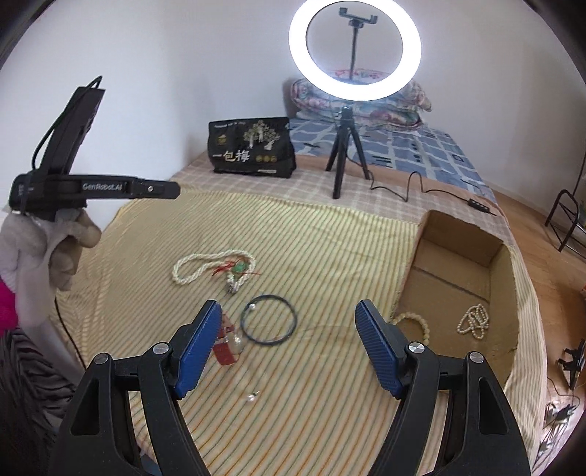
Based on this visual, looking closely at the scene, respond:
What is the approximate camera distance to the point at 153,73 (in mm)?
400

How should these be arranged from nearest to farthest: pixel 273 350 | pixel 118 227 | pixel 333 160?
pixel 273 350 < pixel 118 227 < pixel 333 160

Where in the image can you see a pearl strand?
(474,322)

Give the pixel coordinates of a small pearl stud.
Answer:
(253, 396)

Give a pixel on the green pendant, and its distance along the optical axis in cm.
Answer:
[240, 269], 32.8 cm

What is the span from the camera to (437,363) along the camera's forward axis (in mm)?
60

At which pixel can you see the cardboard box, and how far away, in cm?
(458, 278), 27.7 cm

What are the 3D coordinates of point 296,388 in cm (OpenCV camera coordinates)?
(0.9, 15.3, 20.4)

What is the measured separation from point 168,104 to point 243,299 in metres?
0.601

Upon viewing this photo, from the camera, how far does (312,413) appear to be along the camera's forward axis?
181 mm

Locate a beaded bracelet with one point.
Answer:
[414,322]

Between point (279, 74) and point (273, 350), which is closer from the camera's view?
point (273, 350)

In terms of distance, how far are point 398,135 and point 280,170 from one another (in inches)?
30.50

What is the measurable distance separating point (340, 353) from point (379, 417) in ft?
0.298

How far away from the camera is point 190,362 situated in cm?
7.2

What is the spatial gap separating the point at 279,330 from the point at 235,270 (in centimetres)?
11.6

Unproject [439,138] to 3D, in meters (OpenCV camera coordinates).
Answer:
(0.894, -0.623, 1.005)

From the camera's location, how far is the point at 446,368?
2.37 inches

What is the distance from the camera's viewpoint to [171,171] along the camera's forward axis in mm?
607

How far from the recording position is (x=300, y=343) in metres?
0.243

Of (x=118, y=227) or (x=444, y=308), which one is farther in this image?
(x=118, y=227)

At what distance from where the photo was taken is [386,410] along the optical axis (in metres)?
0.172
